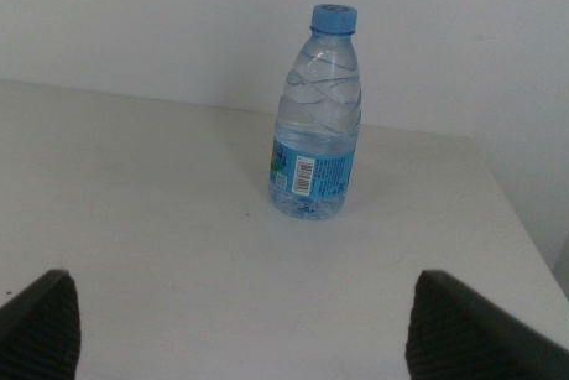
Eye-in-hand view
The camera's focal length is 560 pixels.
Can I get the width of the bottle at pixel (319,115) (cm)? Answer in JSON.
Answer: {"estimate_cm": 6.1}
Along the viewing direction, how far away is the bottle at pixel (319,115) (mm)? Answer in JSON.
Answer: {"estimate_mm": 417}
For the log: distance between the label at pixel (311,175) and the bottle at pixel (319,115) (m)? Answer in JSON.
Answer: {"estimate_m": 0.050}
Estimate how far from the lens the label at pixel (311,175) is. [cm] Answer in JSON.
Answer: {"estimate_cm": 44.0}
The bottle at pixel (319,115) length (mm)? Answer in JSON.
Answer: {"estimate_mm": 173}
